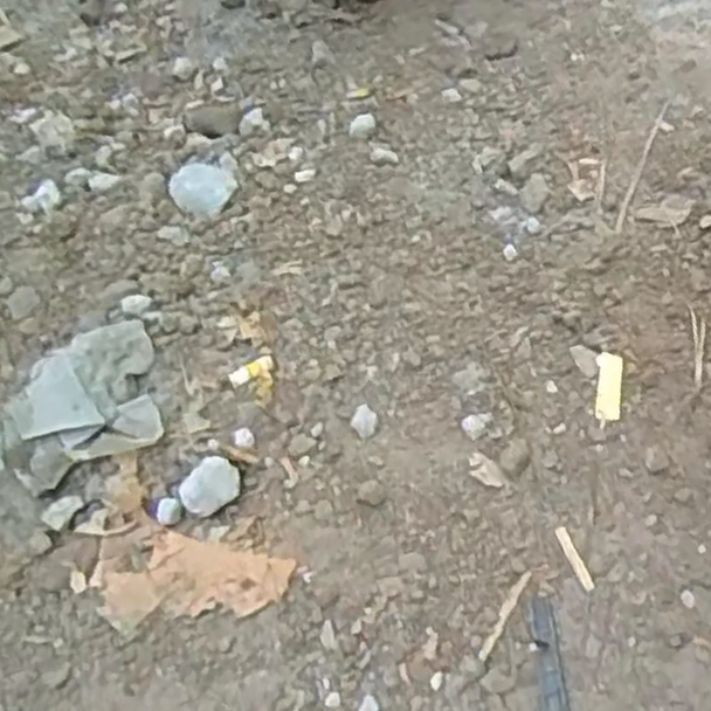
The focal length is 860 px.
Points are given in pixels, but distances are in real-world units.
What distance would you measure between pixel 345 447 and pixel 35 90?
481 millimetres

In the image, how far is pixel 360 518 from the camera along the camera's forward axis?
0.545 m

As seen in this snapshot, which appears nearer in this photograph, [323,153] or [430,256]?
[430,256]

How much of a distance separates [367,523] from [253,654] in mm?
98

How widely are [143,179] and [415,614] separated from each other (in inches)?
16.71

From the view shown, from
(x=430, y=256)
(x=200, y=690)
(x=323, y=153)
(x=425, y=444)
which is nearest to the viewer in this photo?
(x=200, y=690)

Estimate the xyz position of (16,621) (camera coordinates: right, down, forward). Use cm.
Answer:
(-19.5, 15.4, 54.0)

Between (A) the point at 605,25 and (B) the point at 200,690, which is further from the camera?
(A) the point at 605,25

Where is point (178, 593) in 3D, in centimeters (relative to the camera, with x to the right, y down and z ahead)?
(-10.2, 13.9, 53.3)

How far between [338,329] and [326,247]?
0.077 meters

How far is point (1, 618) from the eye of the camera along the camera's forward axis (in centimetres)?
54.3

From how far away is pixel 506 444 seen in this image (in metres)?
0.554

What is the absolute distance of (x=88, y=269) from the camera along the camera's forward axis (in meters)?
0.686

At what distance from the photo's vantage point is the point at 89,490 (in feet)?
1.878

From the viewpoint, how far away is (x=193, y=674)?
506 mm

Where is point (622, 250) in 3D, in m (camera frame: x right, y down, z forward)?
(0.196, -0.077, 0.612)

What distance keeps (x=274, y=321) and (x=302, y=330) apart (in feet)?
0.076

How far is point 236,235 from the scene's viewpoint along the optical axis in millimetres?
687

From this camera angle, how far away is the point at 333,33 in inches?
32.18

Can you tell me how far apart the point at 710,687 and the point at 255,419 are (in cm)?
32.0

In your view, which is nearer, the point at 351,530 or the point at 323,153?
the point at 351,530

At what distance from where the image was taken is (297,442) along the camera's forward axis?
0.581 metres

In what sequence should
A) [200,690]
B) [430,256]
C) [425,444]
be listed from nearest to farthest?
[200,690] < [425,444] < [430,256]
